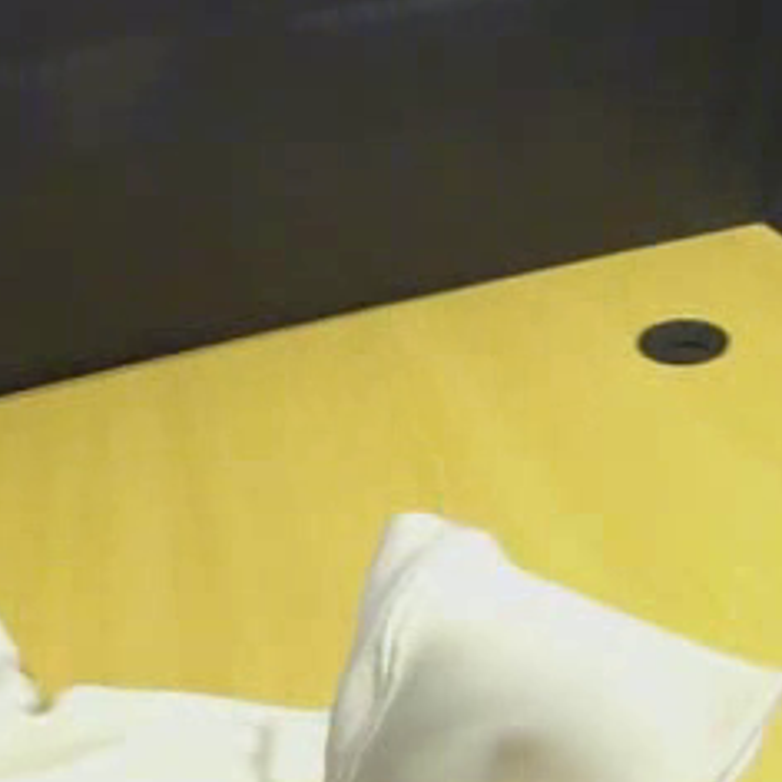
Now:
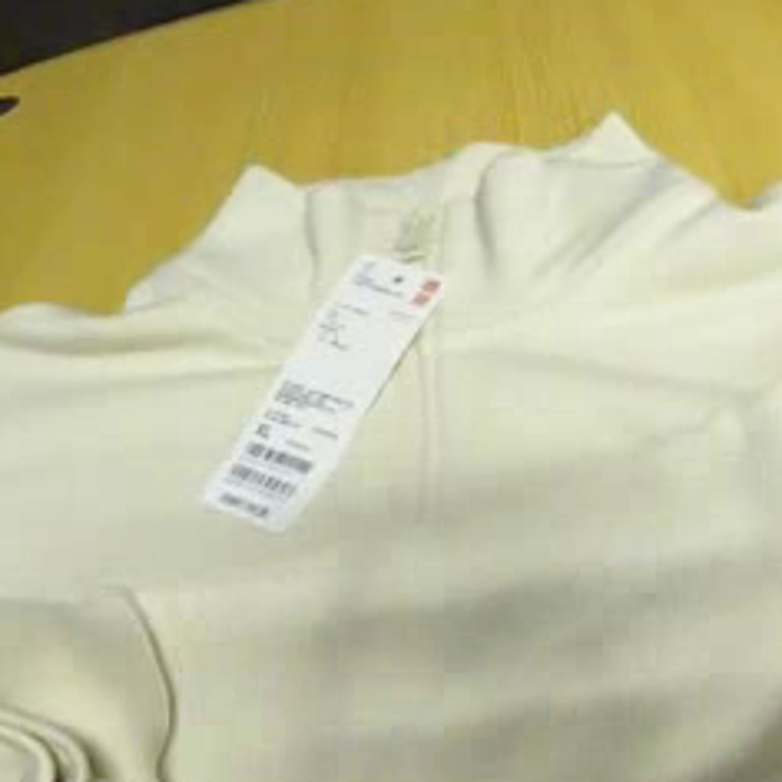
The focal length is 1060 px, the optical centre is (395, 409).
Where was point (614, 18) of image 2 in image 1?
[41, 482]
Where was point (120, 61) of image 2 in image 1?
out of view
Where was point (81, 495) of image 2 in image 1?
out of view
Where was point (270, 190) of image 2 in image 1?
out of view
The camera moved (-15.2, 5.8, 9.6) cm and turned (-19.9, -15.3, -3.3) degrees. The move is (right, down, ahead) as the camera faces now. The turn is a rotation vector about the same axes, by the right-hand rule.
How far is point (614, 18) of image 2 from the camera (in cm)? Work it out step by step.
Same point in image 1: (41, 482)
Lens distortion: too large to triangulate
Estimated depth ≈ 50.0 cm
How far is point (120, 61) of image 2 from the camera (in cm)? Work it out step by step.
Same point in image 1: out of view, so can't triangulate
Estimated depth ≈ 60.5 cm
